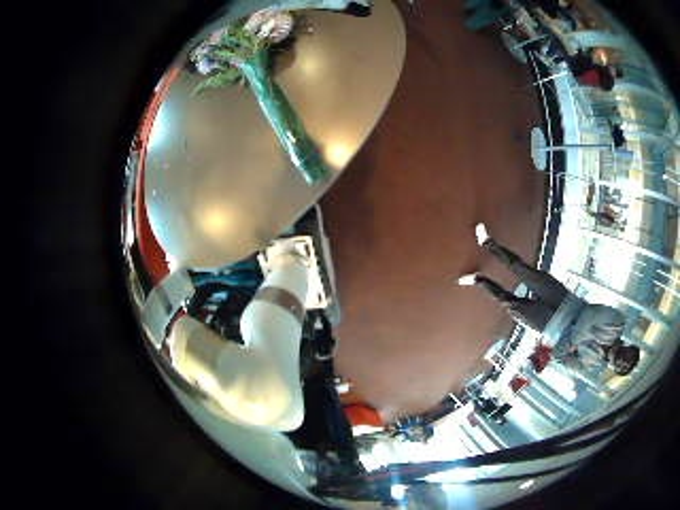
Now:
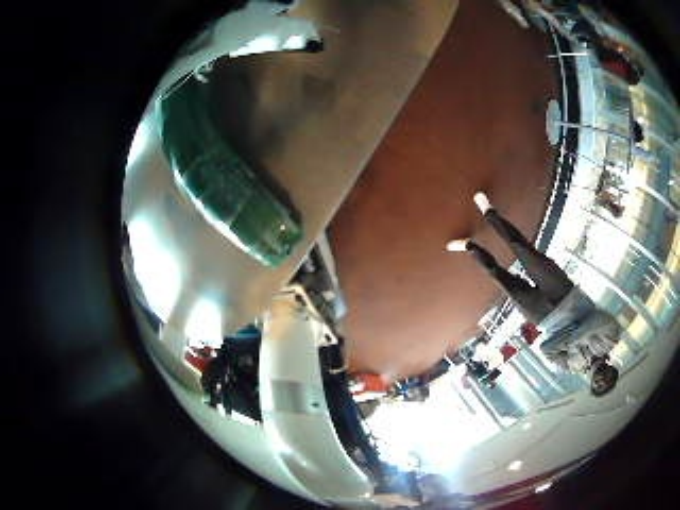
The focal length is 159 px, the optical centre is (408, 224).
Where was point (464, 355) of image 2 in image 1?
[471, 393]
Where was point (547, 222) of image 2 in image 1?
[545, 245]
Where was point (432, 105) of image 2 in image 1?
[424, 146]
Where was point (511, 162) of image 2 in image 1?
[500, 191]
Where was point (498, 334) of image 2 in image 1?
[507, 368]
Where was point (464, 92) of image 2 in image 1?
[451, 133]
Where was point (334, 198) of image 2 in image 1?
[344, 168]
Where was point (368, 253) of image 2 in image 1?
[369, 274]
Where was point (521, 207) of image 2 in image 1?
[518, 233]
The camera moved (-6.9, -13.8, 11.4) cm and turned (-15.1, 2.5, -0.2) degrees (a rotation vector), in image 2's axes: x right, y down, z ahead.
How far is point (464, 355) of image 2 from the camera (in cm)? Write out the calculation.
Same point in image 1: (471, 393)
Lens distortion: too large to triangulate
Depth by eye ≈ 339.9 cm
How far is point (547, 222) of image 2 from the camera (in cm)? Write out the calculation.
Same point in image 1: (545, 245)
Lens distortion: too large to triangulate
Depth by eye ≈ 199.2 cm
